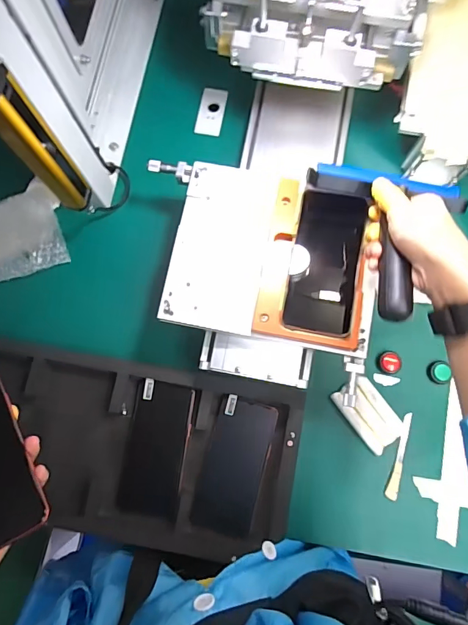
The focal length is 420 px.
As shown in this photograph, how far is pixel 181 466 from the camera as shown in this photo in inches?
21.04

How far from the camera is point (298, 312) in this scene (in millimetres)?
769

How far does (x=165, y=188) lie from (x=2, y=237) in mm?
237

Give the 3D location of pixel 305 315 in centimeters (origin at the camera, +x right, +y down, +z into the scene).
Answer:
(13.2, 0.5, 76.6)

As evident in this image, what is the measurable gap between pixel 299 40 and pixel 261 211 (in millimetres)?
174

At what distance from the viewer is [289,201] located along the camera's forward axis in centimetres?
47.7

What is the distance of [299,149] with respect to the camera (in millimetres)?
540

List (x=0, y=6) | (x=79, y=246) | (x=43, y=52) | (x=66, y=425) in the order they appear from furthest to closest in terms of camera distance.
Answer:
(x=79, y=246), (x=66, y=425), (x=43, y=52), (x=0, y=6)

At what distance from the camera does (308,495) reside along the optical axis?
56.1 cm

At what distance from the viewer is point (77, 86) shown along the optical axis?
514 millimetres

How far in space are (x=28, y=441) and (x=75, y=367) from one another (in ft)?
0.718

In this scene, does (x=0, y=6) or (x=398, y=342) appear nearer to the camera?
(x=0, y=6)

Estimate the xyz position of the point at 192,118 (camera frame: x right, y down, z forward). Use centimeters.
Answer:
(-6.3, -29.8, 64.4)

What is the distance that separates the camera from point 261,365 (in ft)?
1.609

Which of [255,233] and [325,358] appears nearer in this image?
[255,233]

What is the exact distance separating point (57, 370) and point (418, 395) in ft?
1.584

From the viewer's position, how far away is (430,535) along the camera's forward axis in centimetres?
53.3

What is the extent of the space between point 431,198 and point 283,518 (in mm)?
401

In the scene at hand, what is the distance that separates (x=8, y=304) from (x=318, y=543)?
1.721ft

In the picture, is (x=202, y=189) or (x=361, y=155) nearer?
(x=202, y=189)

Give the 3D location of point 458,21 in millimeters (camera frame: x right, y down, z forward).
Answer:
(283, -366, 527)

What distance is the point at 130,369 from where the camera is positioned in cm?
55.5

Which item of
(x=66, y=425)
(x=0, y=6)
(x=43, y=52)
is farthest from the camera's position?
(x=66, y=425)
